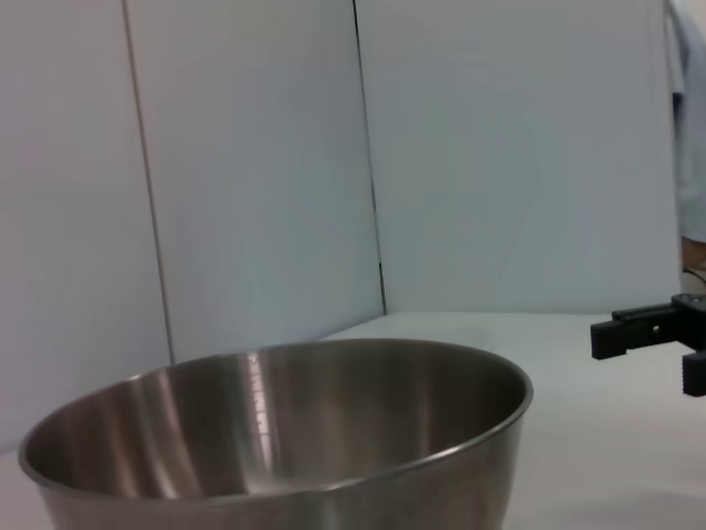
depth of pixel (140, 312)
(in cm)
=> It's about 65.8 centimetres away.
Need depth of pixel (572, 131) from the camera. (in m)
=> About 0.827 metres from the camera.
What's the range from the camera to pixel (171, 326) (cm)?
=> 68.7 centimetres from the camera.
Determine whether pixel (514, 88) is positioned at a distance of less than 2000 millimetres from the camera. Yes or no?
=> yes
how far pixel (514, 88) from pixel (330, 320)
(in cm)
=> I get 37.8 centimetres.
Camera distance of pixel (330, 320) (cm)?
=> I'd say 89.6 centimetres.
